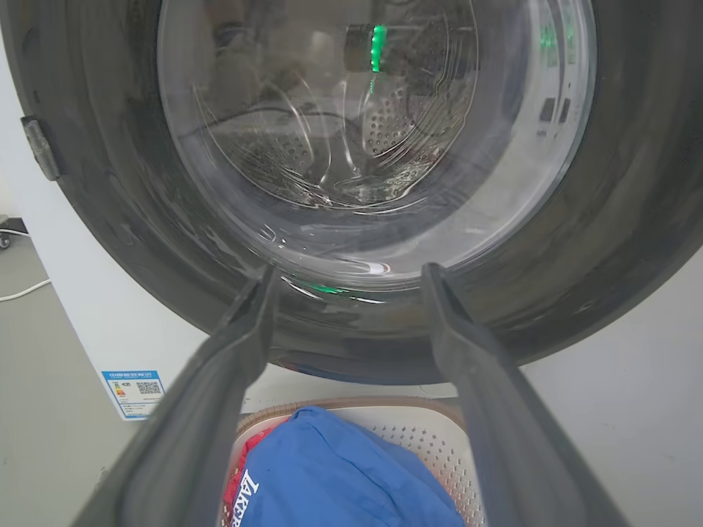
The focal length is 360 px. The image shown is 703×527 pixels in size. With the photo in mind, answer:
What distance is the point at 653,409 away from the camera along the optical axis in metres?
0.644

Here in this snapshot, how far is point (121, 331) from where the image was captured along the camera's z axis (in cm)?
42.4

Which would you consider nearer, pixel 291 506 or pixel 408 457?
pixel 291 506

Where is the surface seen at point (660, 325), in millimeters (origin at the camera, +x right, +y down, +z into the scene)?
(733, 148, 824)

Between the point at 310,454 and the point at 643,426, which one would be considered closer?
the point at 310,454

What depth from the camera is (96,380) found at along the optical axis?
2.033 feet

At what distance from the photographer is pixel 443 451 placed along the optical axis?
46.1 centimetres

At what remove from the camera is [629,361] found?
73.3 cm

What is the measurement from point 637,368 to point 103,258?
0.938 metres

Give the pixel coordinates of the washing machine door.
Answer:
(659,184)

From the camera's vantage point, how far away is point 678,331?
808 mm

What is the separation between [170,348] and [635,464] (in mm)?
723

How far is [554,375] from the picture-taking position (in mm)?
697

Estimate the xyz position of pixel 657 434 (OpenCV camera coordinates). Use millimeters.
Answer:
(531, 299, 603)

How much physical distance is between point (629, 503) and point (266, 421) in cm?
53.6

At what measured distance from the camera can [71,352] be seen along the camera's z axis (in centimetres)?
66.5

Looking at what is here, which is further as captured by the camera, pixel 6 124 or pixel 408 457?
pixel 408 457

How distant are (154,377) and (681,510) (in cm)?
78.3
